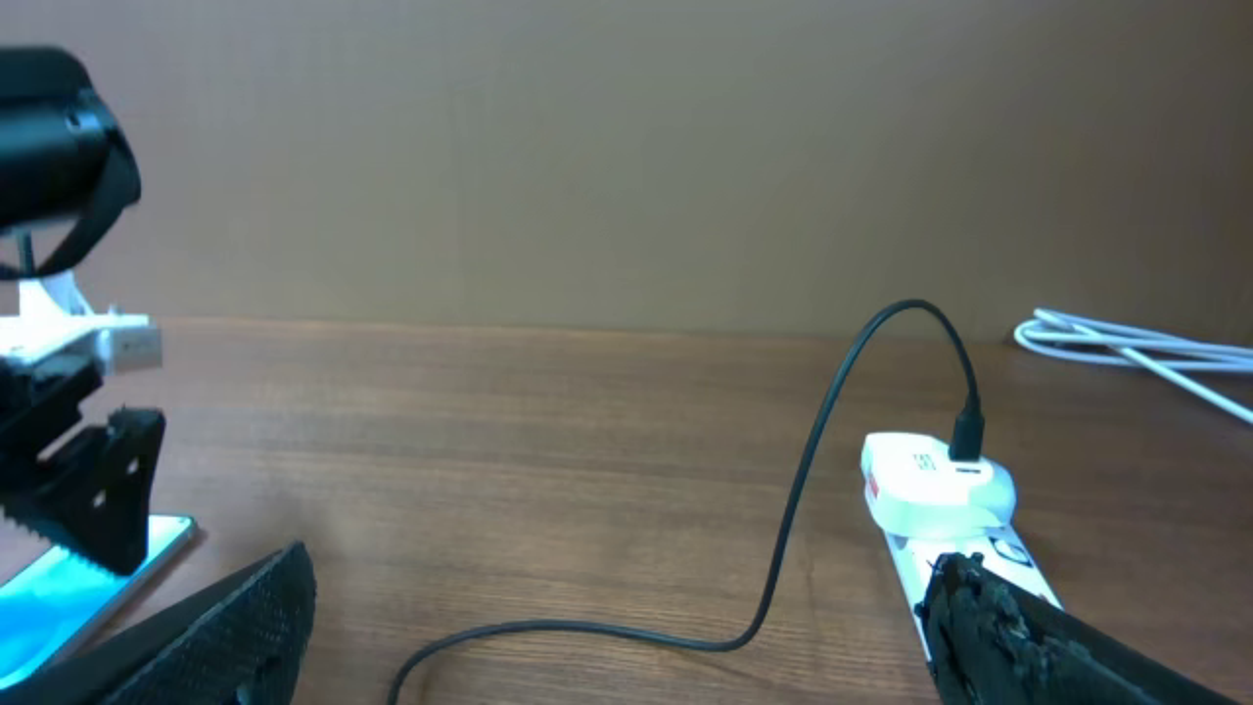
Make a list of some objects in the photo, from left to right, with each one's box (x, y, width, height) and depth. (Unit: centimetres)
- white power strip: [861, 433, 200, 176], 32.4 cm
- white charger plug: [861, 433, 155, 106], 33.1 cm
- white cable: [1014, 309, 239, 114], 60.3 cm

